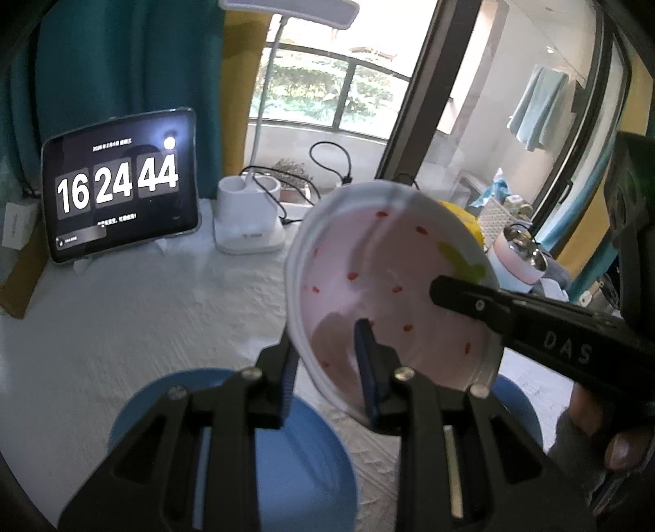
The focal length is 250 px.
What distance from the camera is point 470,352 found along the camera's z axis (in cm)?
11.4

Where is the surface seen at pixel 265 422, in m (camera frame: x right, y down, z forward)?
(-0.019, 0.050, 0.067)

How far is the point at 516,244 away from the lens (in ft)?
1.24

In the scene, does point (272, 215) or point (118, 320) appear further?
point (272, 215)

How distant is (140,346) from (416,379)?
256 mm

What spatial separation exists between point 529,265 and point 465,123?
6.794 feet

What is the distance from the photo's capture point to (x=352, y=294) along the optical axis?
0.15 meters

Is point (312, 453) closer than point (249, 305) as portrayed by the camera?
Yes

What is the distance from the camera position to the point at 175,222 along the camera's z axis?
0.29 meters

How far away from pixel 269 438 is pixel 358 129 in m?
2.17

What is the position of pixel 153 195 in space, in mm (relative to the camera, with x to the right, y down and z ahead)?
(-228, -91, 267)

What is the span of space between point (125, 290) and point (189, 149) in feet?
0.66

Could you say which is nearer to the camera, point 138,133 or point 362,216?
point 362,216

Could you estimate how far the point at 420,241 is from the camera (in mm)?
143

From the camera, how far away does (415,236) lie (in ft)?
0.47

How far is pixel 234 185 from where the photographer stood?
33.2 cm

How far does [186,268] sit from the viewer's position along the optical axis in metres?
0.28
